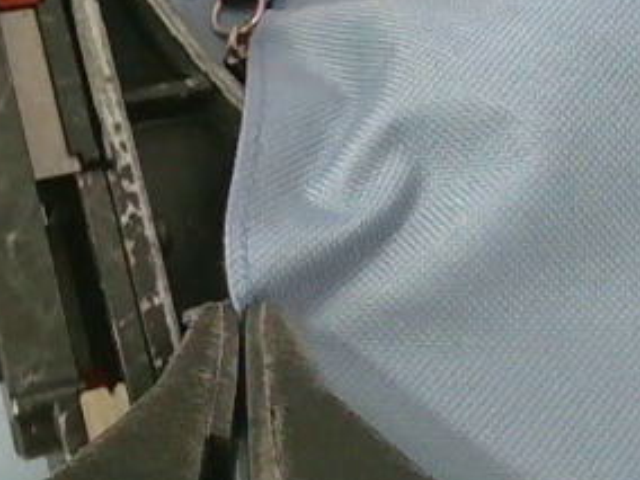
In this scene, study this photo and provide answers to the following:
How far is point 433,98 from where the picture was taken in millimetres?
200

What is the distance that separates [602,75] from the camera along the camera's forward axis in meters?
0.201

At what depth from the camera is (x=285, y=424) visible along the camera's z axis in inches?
3.77

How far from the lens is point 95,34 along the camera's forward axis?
155 millimetres

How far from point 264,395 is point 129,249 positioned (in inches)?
2.12

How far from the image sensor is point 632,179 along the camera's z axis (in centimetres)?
19.9

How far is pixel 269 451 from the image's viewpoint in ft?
0.294

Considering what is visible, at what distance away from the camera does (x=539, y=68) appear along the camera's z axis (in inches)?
7.91

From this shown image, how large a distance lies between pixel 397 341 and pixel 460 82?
5.4 centimetres

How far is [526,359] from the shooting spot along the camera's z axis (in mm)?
194

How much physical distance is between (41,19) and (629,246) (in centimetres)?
12.0

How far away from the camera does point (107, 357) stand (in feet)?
0.489

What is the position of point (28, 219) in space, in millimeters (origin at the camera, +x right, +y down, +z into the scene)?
(-43, -3, 141)

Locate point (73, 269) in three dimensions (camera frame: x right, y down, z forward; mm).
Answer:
(-39, 5, 152)

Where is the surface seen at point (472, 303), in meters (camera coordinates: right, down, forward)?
(0.029, 0.012, 0.194)

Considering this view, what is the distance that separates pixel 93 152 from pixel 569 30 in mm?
104

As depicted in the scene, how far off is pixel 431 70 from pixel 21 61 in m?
0.085
